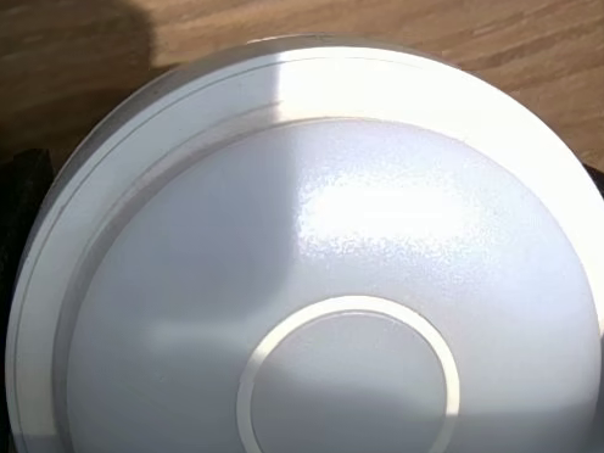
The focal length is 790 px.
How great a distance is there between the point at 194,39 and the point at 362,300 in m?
0.087

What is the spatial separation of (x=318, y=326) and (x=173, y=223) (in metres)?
0.019

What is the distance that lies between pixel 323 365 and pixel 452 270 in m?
0.017

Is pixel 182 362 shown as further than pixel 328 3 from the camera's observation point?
No

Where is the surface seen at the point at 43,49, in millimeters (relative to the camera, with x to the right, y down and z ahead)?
(-50, -34, 148)

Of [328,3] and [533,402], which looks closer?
[533,402]

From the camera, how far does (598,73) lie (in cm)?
18.0

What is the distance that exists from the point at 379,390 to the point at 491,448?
16mm

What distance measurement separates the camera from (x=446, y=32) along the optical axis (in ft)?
0.553

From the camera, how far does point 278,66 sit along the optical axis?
0.274 feet

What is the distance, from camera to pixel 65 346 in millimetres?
86

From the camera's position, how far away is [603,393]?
9.7 centimetres

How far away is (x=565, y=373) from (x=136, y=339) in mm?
49

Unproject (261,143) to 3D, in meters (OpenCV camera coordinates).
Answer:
(-0.004, -0.009, 0.082)

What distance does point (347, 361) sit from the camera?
8.8 centimetres

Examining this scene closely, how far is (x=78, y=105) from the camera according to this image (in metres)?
0.153

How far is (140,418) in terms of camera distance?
0.287 feet

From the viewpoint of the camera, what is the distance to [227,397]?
0.087 metres

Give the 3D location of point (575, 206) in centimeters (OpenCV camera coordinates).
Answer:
(3.1, -0.2, 9.3)

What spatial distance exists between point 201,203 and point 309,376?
0.074 ft
